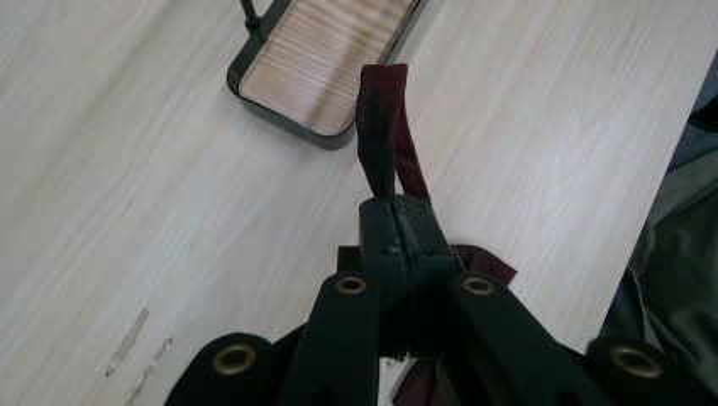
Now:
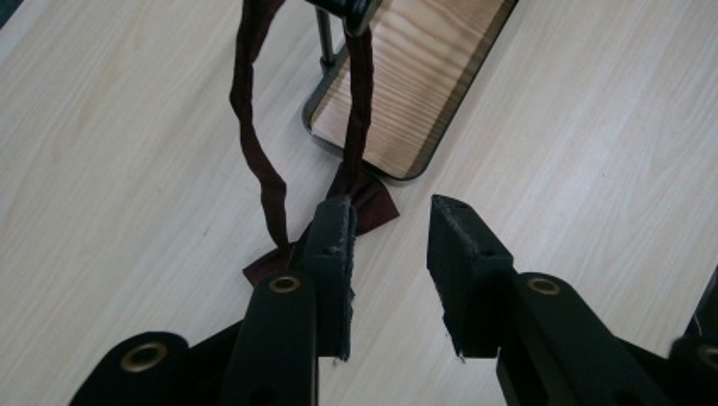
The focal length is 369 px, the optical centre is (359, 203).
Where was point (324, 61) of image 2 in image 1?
[249, 24]
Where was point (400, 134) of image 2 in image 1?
[329, 96]
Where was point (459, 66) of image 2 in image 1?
[389, 30]
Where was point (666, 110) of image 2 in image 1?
[591, 70]
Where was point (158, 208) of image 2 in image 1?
[80, 180]
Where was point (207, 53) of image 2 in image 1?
[135, 24]
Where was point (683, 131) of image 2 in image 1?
[608, 89]
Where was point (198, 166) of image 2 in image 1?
[124, 136]
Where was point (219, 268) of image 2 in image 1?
[144, 239]
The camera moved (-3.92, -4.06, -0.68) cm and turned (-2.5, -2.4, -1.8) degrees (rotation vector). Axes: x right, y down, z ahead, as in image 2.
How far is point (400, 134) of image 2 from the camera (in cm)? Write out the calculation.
In image 1: (329, 96)
Lens distortion: small
Without the rotation = (329, 96) rotated by (2.5, 2.4, 1.8) degrees = (348, 78)
Shift in y = 78 - 134 = -56 px
Pixels from centre = 78 - 203 = -125 px
Depth = (focal length * move down - pixels from centre * move ahead) / shift = (369 * (-4.06) - (-125) * (-0.68)) / (-56) = (-1498.14 - 85) / (-56) = -1583.14 / (-56) = 28.3 cm
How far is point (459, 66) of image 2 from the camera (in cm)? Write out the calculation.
In image 1: (389, 30)
Lens distortion: small
Without the rotation = (389, 30) rotated by (2.5, 2.4, 1.8) degrees = (411, 10)
Shift in y = 10 - 66 = -56 px
Pixels from centre = 10 - 203 = -193 px
Depth = (focal length * move down - pixels from centre * move ahead) / shift = (369 * (-4.06) - (-193) * (-0.68)) / (-56) = (-1498.14 - 131.24) / (-56) = -1629.38 / (-56) = 29.1 cm
